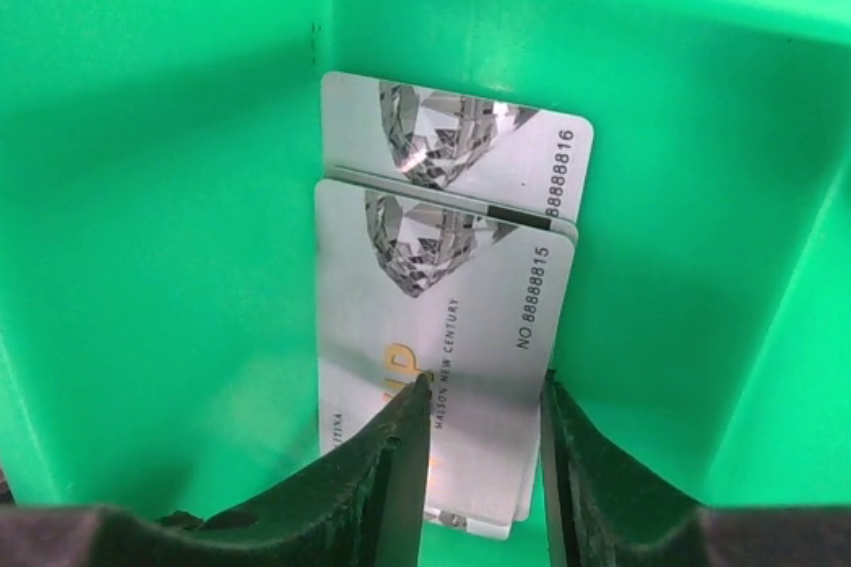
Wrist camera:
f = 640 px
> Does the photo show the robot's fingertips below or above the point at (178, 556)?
above
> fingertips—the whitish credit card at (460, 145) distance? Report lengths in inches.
2.3 inches
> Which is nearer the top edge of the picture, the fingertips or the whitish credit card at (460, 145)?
the whitish credit card at (460, 145)
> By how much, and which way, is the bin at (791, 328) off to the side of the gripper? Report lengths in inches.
2.4 inches right
